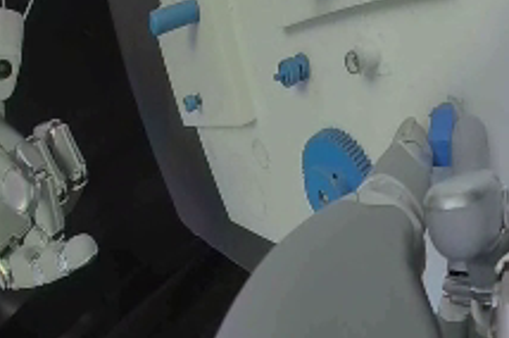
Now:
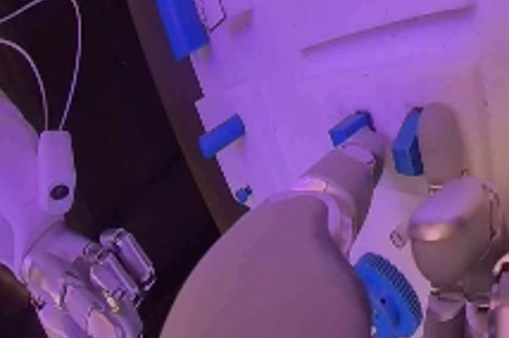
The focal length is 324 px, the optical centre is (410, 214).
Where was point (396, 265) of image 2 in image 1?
[355, 138]
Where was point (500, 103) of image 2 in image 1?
out of view
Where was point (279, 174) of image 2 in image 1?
[230, 62]
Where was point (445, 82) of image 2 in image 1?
out of view
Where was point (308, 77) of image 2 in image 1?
out of view
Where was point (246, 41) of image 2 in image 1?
out of view
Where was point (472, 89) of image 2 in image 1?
out of view
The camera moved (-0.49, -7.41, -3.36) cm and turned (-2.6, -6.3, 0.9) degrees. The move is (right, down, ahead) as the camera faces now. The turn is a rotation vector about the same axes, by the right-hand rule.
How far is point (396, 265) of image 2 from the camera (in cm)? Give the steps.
In image 1: (355, 138)
Lens distortion: too large to triangulate
Depth: about 22.0 cm
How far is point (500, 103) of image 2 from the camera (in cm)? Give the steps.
In image 1: out of view, so can't triangulate
Depth: about 11.7 cm
